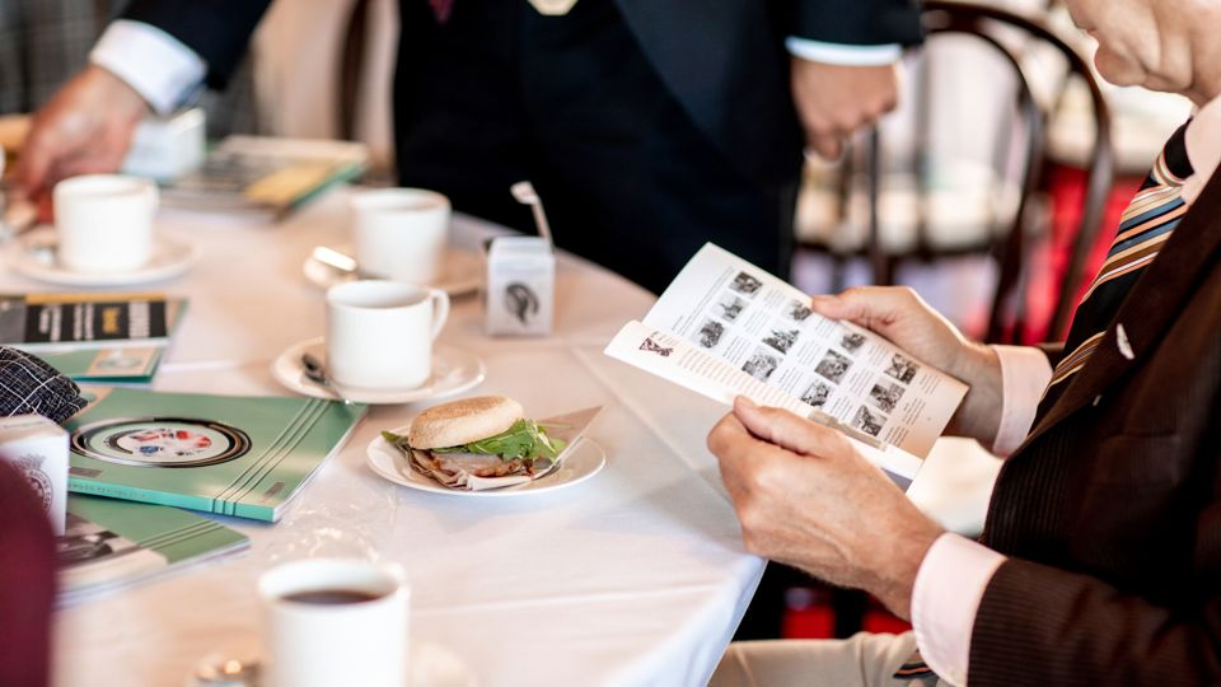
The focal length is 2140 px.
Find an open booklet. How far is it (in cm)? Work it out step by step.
Pixel: (791, 360)
Opposite edges: (656, 304), (944, 424)
Size in the image = √((944 − 656)² + (424 − 304)²) = 312 px
Actual size ≈ 21.8 cm
Depth = focal length × actual size ÷ size in the image = 2140 × 21.8 ÷ 312 = 149.5 cm
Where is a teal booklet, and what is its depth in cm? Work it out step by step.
Pixel: (205, 448)
Opposite edges: (73, 451), (345, 440)
Size in the image = √((345 − 73)² + (451 − 440)²) = 272 px
Actual size ≈ 18.0 cm
Depth = focal length × actual size ÷ size in the image = 2140 × 18.0 ÷ 272 = 141.6 cm
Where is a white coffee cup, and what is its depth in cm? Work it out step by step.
Pixel: (383, 333)
Opposite edges: (327, 355), (448, 307)
Size in the image = √((448 − 327)² + (355 − 307)²) = 130 px
Actual size ≈ 9.4 cm
Depth = focal length × actual size ÷ size in the image = 2140 × 9.4 ÷ 130 = 154.7 cm
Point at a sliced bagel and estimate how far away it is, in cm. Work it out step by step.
Pixel: (463, 421)
Opposite edges: (407, 435), (520, 407)
Size in the image = √((520 − 407)² + (435 − 407)²) = 116 px
Actual size ≈ 7.6 cm
Depth = focal length × actual size ÷ size in the image = 2140 × 7.6 ÷ 116 = 140.2 cm
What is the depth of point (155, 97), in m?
2.131
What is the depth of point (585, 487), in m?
1.407
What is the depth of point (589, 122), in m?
2.181
